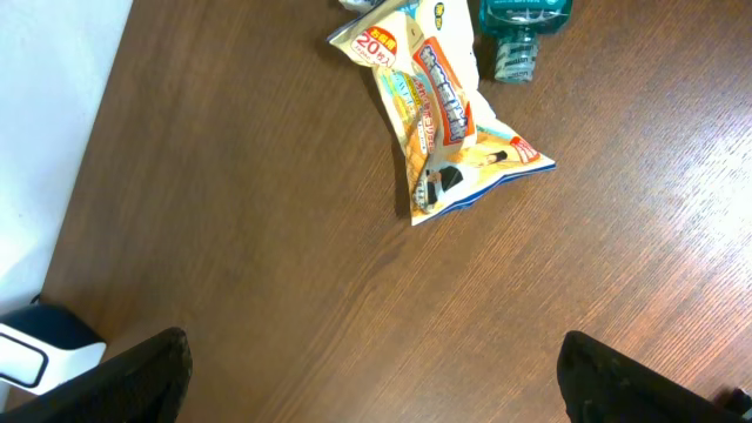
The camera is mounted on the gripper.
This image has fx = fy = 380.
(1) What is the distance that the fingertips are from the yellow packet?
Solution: Around 27.3 cm to the yellow packet.
